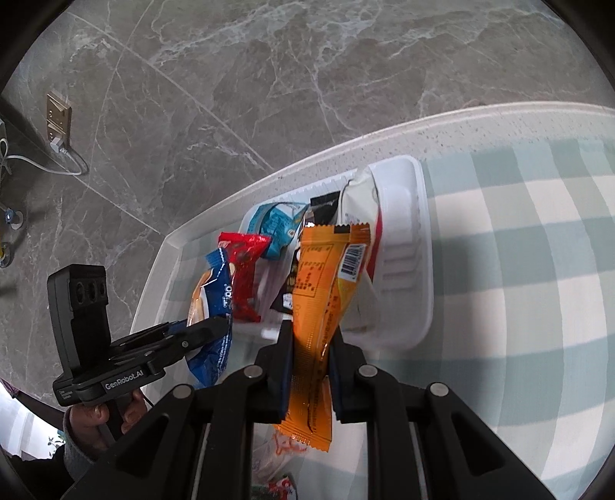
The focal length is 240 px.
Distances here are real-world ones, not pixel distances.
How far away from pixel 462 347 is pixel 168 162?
453mm

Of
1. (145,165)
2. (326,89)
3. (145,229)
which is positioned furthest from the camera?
(145,229)

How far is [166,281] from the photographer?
0.560 m

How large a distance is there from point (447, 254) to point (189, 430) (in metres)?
0.211

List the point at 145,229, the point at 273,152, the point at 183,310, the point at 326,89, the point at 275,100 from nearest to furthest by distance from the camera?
the point at 326,89
the point at 275,100
the point at 273,152
the point at 183,310
the point at 145,229

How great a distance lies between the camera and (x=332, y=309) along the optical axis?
0.097 meters

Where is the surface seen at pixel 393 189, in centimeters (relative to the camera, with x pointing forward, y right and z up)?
(24.3, 9.5, 8.6)

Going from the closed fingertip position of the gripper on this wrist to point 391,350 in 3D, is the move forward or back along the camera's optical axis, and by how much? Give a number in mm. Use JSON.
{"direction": "forward", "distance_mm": 46}

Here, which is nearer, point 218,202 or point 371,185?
point 371,185

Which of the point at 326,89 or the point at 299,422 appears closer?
the point at 299,422

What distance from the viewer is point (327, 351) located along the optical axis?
0.094 m

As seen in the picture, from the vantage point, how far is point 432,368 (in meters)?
0.148

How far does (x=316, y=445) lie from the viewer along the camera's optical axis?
0.093 meters

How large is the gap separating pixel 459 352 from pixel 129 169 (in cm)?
56.1

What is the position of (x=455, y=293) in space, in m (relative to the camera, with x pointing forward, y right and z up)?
(0.162, 0.118, -0.022)

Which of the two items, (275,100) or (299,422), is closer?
(299,422)

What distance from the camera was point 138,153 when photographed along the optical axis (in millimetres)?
296

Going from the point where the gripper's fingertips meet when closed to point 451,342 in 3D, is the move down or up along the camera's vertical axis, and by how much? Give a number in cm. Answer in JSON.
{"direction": "down", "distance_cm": 2.1}

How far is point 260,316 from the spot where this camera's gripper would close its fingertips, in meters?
0.159

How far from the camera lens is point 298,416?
0.093 meters

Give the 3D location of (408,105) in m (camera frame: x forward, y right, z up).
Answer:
(0.182, 0.100, 0.161)

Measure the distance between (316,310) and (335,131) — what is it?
221 millimetres

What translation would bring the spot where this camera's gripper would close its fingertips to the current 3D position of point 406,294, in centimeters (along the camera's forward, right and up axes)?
(6.0, 8.3, 1.2)

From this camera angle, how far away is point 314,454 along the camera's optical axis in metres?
0.162

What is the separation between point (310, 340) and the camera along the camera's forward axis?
0.319ft

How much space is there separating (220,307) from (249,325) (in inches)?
2.21

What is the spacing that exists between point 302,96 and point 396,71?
101 millimetres
